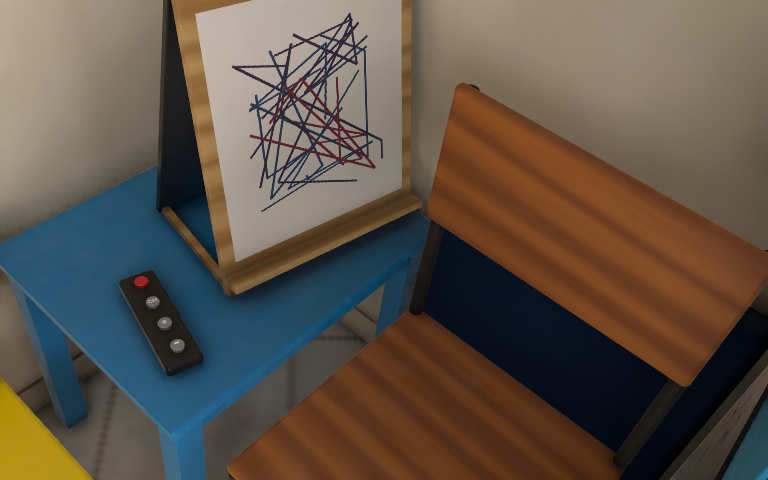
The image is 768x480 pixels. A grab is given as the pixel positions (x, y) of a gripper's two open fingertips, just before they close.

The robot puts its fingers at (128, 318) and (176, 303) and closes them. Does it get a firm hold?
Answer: Yes

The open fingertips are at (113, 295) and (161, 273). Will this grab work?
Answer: No

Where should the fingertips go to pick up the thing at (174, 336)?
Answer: [[133, 333], [185, 313]]

